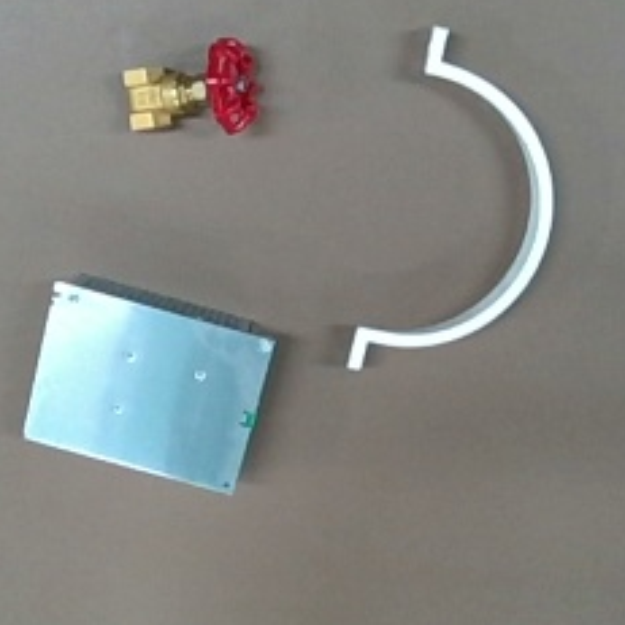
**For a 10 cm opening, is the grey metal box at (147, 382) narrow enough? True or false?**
False

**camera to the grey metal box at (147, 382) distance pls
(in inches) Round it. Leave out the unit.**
24

